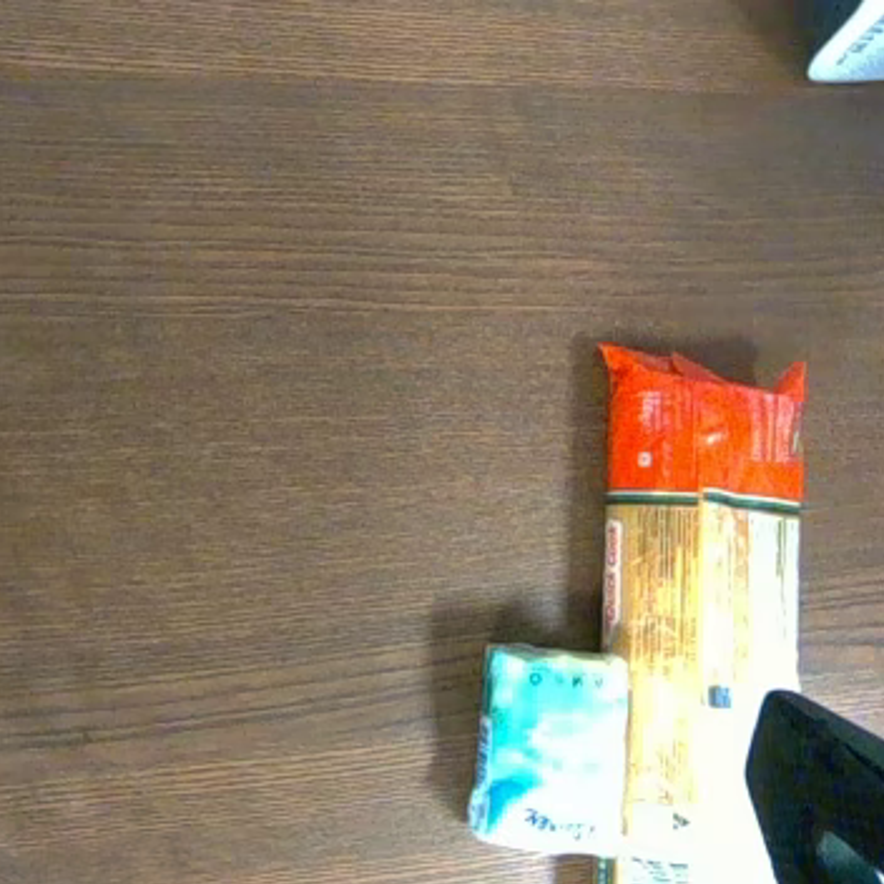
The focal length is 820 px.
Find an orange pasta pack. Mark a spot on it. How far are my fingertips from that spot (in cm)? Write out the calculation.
Where the fingertips would meet: at (347, 743), depth ≈ 9.5 cm
Orange pasta pack: at (706, 430), depth ≈ 33.3 cm
Ahead = object depth - fingertip depth = 33.3 - 9.5 = 23.8 cm
Right of the fingertips ≈ 14.5 cm
Down from the fingertips ≈ -4.3 cm
Total distance = √(ahead² + right² + down²) = √(23.8² + 14.5² + (-4.3)²) = 28.2 cm
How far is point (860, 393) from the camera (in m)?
0.389
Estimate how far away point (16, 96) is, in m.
0.333
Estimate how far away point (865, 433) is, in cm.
38.7
